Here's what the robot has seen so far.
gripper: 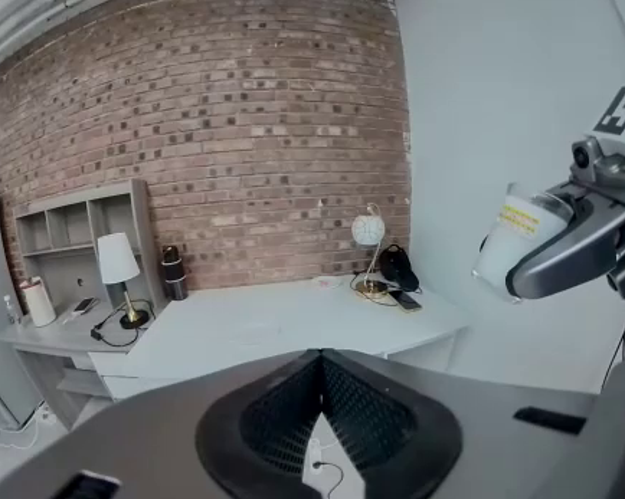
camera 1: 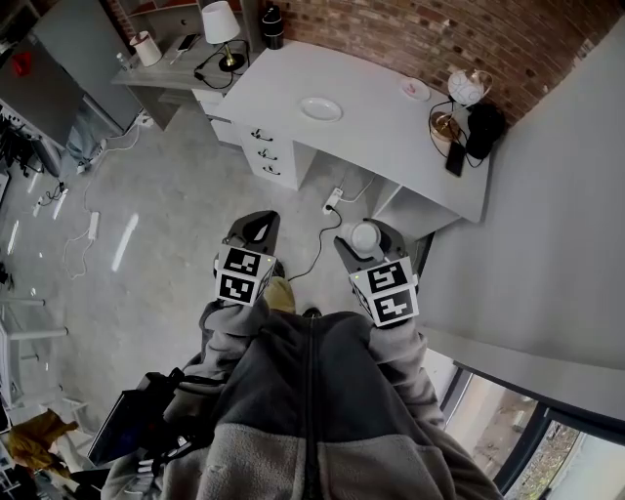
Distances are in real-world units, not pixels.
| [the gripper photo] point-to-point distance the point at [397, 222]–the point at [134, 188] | 1325 mm. |
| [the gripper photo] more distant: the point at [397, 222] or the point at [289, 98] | The point at [397, 222]. |
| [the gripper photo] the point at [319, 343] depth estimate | 651 mm. |
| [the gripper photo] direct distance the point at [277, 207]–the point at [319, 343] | 657 mm. |
